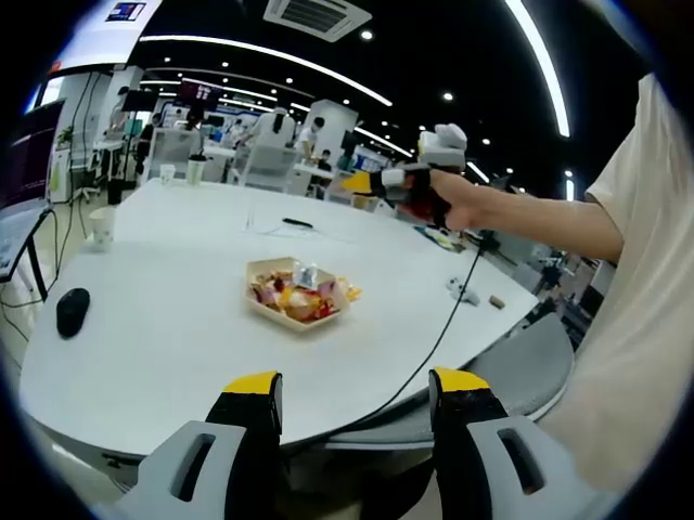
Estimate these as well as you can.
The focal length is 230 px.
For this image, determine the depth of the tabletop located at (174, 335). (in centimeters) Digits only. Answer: 24.6
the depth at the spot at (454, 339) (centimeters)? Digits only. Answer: 50.6
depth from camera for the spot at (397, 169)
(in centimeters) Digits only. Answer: 29.3
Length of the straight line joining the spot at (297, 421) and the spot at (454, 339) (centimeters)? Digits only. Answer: 42.6
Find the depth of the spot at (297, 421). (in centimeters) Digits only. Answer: 22.3
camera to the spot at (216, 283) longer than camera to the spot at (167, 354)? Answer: yes
